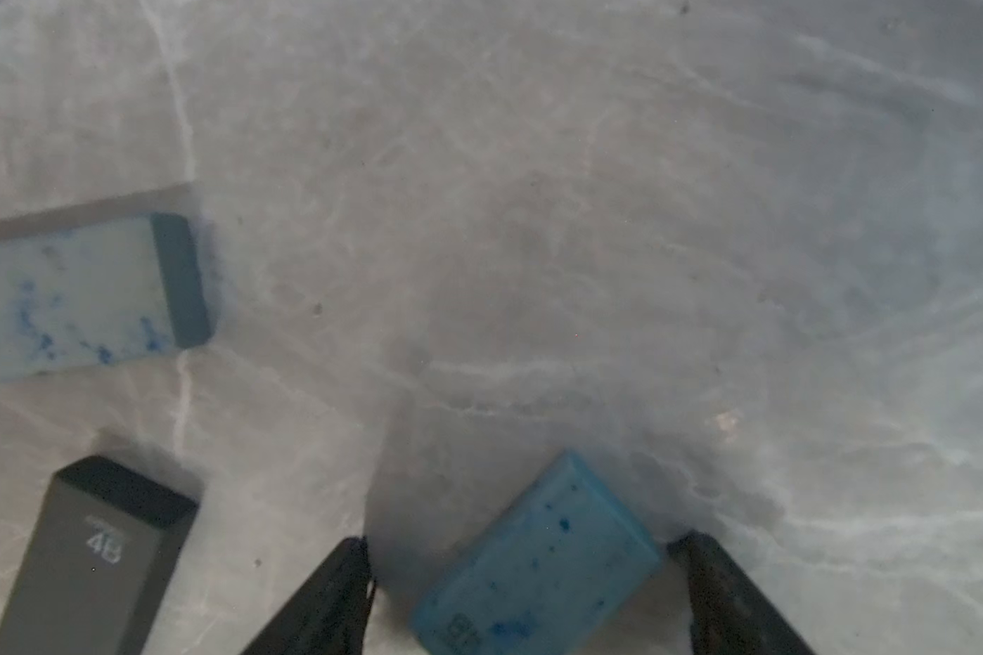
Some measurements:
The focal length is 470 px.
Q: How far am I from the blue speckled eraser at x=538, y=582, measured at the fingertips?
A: around 6 mm
